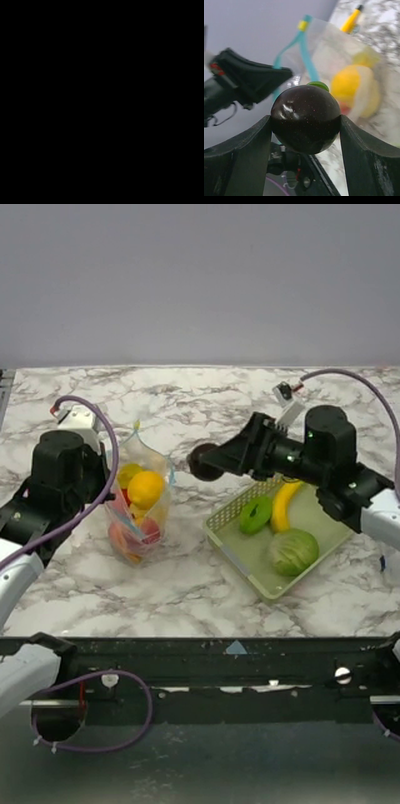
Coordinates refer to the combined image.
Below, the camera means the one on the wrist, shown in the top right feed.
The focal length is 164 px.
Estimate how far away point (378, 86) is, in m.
0.40
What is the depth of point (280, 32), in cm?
63.7
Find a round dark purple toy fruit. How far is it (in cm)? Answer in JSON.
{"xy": [305, 118], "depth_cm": 12.6}
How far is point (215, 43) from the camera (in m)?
0.56
